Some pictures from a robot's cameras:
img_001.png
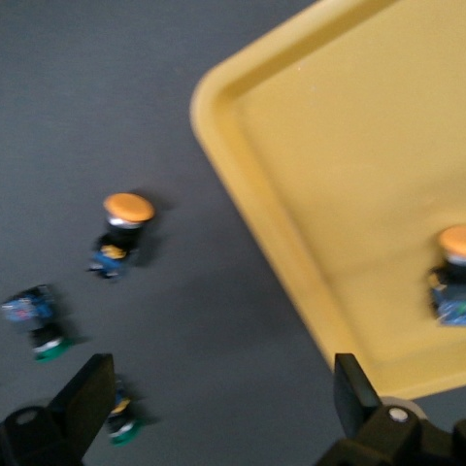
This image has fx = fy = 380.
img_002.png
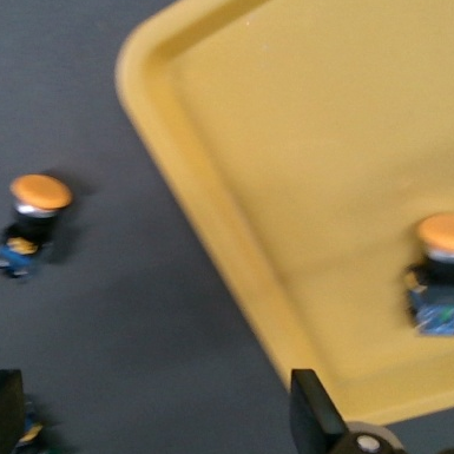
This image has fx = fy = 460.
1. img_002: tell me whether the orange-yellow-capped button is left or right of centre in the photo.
Left
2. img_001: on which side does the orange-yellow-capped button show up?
Left
